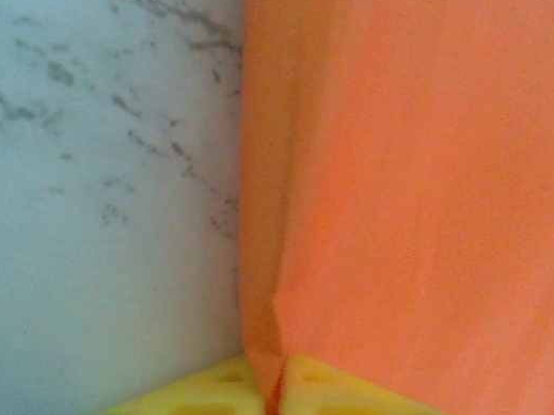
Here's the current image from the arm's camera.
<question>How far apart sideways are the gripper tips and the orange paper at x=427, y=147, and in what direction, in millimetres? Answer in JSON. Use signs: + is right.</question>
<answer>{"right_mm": 36}</answer>
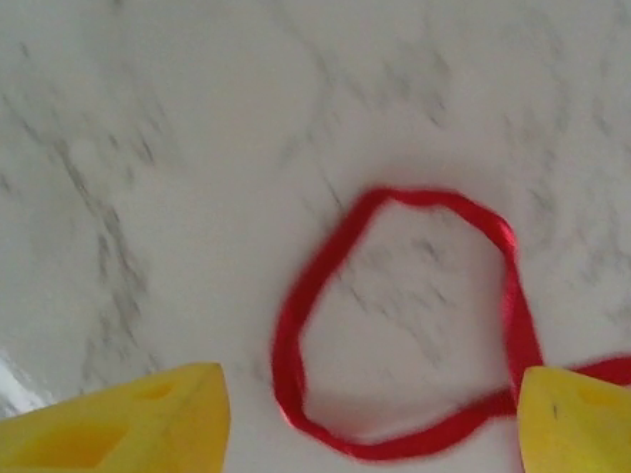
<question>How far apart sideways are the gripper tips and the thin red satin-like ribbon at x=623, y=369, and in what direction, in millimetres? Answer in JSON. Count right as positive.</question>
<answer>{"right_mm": 104}</answer>
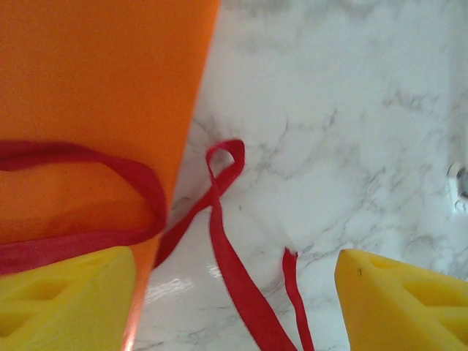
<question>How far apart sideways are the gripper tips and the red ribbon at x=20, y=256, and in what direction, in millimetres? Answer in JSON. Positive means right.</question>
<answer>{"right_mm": -95}</answer>
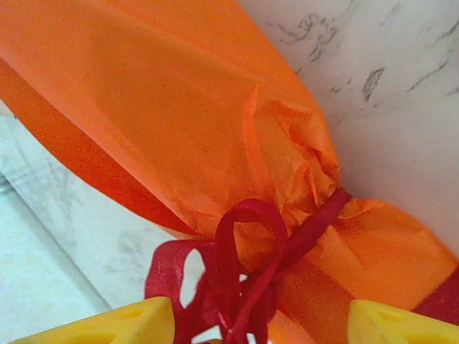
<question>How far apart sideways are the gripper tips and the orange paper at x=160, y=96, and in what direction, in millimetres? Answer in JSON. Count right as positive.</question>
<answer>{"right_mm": -36}</answer>
